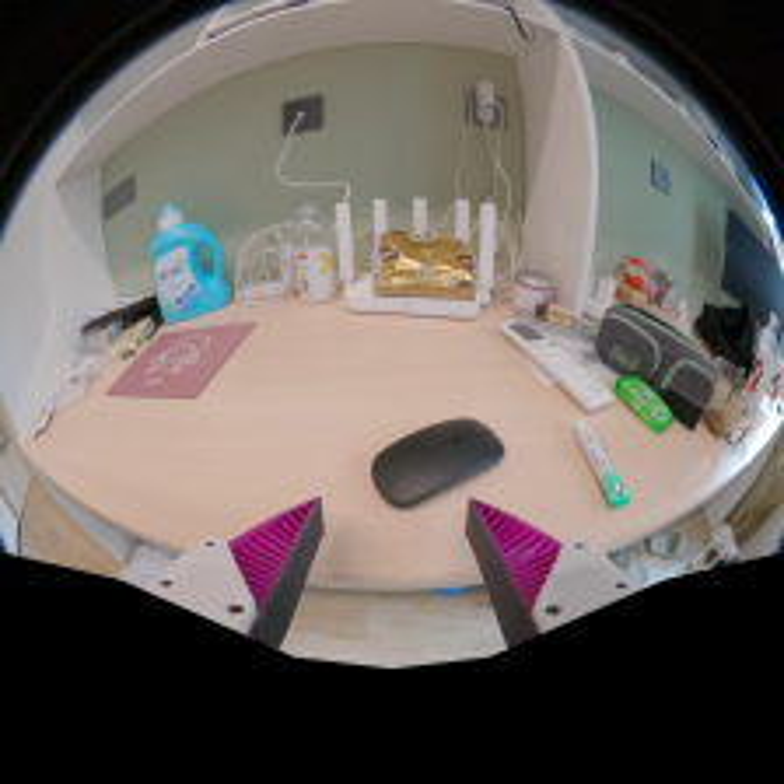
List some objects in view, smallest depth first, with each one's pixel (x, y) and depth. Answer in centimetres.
1. black computer mouse: [421, 463], 23.0 cm
2. white green tube: [589, 442], 23.8 cm
3. green packet: [642, 400], 27.2 cm
4. white remote control: [523, 334], 39.1 cm
5. pink mouse pad: [180, 365], 40.0 cm
6. gold foil package: [442, 264], 42.7 cm
7. small glass jar: [533, 288], 43.9 cm
8. clear plastic bottle: [313, 250], 47.2 cm
9. white wifi router: [358, 295], 47.8 cm
10. blue detergent bottle: [183, 292], 52.0 cm

